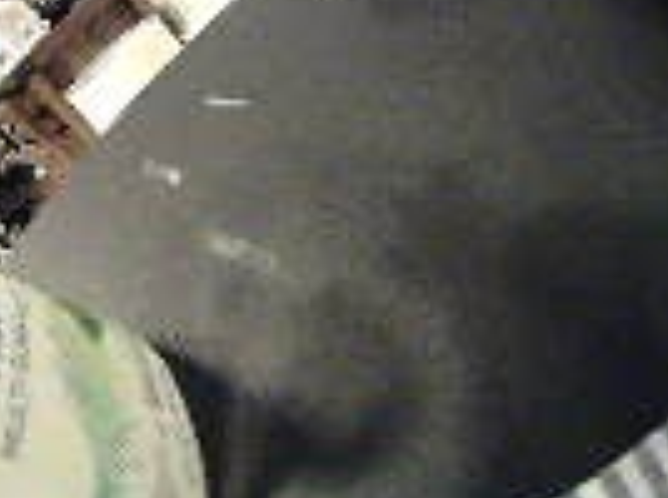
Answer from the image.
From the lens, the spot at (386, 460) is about 10.2 cm away.
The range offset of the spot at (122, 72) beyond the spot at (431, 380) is 54.4 cm.
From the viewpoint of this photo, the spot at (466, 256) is 13.0 cm away.
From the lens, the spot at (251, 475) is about 10.7 cm away.
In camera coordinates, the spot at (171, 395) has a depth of 11.5 cm.
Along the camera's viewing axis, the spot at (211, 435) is 11.9 cm out.
